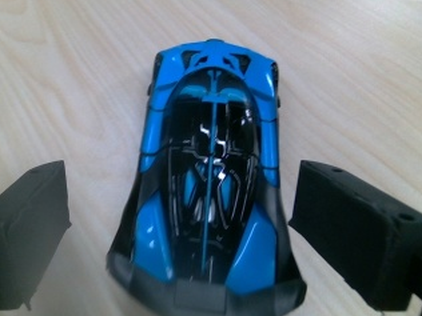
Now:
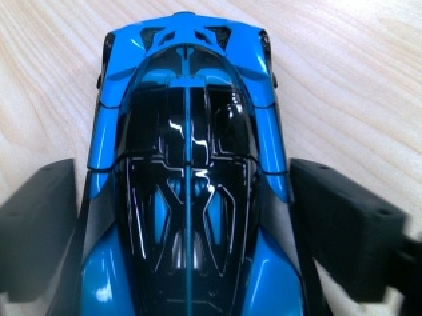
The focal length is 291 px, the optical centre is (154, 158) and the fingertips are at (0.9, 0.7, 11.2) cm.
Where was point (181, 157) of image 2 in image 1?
[207, 150]
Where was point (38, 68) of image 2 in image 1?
[95, 73]
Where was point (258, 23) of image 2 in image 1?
[272, 50]
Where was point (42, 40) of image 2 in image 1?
[97, 50]
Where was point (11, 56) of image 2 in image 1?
[73, 61]
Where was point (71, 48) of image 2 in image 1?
[121, 59]
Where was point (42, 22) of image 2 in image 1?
[97, 34]
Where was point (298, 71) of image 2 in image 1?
[300, 92]
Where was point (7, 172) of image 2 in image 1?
[72, 151]
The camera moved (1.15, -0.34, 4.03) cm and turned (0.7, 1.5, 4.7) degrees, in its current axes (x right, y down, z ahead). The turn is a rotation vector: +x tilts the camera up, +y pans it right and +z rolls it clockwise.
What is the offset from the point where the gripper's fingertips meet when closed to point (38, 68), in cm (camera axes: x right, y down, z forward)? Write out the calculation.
In image 1: (95, 73)
Lens distortion: small
Corrected for the turn = (95, 73) rotated by (-0.7, -1.5, -4.7) degrees = (81, 82)
Shift in x = 81 - 38 = 43 px
Pixels from centre = 81 - 154 = -73 px
Depth = (focal length · move right - pixels from centre · move ahead) / shift = (291 · 1.15 - (-73) · 4.03) / 43 = (334.65 - (-294.19)) / 43 = 628.84 / 43 = 14.6 cm
Right of the camera = (x - centre x) · depth / focal length = (38 - 154) · 14.6 / 291 = -5.8 cm
Down from the camera = (y - centre y) · depth / focal length = (68 - 158) · 14.6 / 291 = -4.5 cm
From the fingertips = (right, down, depth) - fingertips = (-5.8, -4.5, 14.6) - (0.9, 0.7, 11.2) = (-6.7, -5.2, 3.4) cm
Between the fingers? no
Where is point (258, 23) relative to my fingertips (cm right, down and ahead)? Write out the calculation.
In image 1: (272, 50)
Lens distortion: small
Corrected for the turn = (272, 50) rotated by (-0.7, -1.5, -4.7) degrees = (254, 46)
Shift in y = 46 - 23 = 23 px
Pixels from centre = 46 - 158 = -112 px
Depth = (focal length · move down - pixels from centre · move ahead) / shift = (291 · (-0.34) - (-112) · 4.03) / 23 = (-98.94 - (-451.36)) / 23 = 352.42 / 23 = 15.3 cm
Right of the camera = (x - centre x) · depth / focal length = (258 - 154) · 15.3 / 291 = 5.5 cm
Down from the camera = (y - centre y) · depth / focal length = (23 - 158) · 15.3 / 291 = -7.1 cm
From the fingertips = (right, down, depth) - fingertips = (5.5, -7.1, 15.3) - (0.9, 0.7, 11.2) = (4.6, -7.8, 4.1) cm
Between the fingers? no
